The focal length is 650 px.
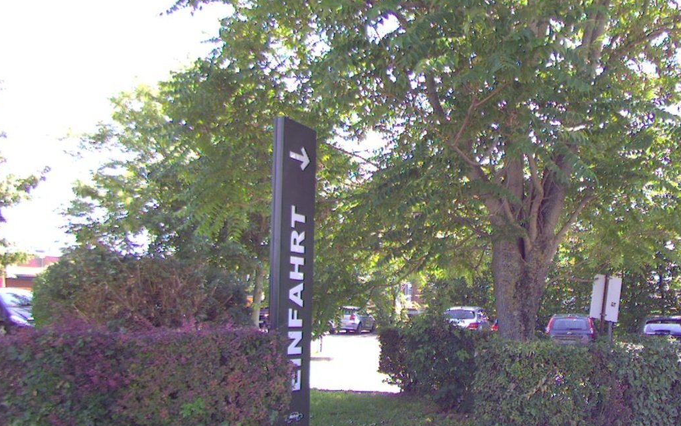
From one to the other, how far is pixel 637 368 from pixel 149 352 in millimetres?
4356

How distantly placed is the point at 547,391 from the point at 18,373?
402 cm

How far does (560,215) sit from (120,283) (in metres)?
5.93

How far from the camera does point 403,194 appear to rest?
650cm

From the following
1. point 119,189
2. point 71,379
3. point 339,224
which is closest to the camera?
point 71,379

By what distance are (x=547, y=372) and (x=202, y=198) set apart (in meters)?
5.78

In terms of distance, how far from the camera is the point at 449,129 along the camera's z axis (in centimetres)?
523

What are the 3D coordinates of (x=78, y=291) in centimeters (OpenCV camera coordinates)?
(-201, 60, 540)

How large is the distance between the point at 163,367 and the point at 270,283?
1.36 m

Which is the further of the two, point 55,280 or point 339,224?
point 339,224

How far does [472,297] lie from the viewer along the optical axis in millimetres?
29935

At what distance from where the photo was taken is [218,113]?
784 centimetres

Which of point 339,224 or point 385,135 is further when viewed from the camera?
point 339,224

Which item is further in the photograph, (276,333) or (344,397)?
(344,397)

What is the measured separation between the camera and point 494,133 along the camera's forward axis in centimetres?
521

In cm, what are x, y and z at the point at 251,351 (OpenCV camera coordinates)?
(-63, 97, 477)

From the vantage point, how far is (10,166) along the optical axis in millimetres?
18035

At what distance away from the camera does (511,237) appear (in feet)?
24.6

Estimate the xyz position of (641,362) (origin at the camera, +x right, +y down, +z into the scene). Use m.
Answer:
(2.90, 1.37, 5.89)

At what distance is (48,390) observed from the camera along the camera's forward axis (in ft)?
14.8

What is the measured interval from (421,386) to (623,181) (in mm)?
3205

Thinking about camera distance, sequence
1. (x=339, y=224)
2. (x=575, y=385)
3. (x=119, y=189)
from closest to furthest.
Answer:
(x=575, y=385)
(x=339, y=224)
(x=119, y=189)

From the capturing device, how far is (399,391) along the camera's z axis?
32.2 ft
